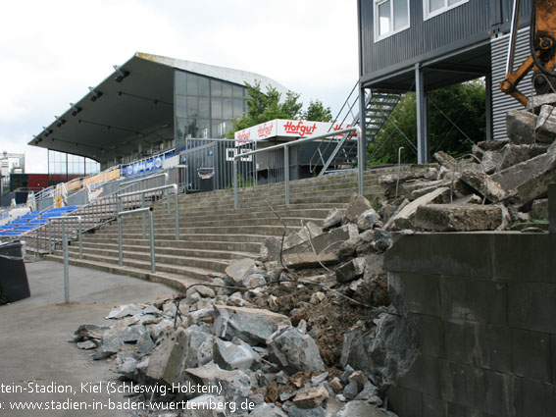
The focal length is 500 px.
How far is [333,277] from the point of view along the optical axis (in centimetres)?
528

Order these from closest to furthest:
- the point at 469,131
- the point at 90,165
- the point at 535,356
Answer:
the point at 535,356, the point at 469,131, the point at 90,165

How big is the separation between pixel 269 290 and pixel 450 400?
2629 mm

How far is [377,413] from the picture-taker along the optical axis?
371 centimetres

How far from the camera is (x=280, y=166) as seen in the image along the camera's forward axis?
16015 millimetres

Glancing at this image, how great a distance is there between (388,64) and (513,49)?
224 inches

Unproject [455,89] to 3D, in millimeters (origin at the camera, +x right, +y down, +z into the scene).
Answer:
(7868, -5259, 22063)

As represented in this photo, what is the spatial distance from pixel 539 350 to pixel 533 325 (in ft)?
0.50

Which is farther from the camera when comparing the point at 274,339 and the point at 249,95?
the point at 249,95

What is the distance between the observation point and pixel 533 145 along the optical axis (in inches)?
188

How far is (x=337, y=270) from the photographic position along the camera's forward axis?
5.01m

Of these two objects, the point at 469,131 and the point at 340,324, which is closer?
the point at 340,324

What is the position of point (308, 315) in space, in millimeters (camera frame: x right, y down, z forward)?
(297, 1043, 4862)

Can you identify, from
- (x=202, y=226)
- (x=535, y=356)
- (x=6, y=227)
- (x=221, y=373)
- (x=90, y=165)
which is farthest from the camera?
(x=90, y=165)

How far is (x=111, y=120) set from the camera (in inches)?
1993

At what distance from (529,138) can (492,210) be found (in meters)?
2.12

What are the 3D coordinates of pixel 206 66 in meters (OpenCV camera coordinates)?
(-4.80, -9.53, 33.43)

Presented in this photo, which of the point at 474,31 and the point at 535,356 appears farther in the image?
the point at 474,31

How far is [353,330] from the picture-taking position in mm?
4302

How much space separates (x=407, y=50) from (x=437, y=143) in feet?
28.1

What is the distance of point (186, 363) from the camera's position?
4.15m

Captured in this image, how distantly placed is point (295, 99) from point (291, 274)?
2671 centimetres

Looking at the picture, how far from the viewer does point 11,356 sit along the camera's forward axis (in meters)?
5.05
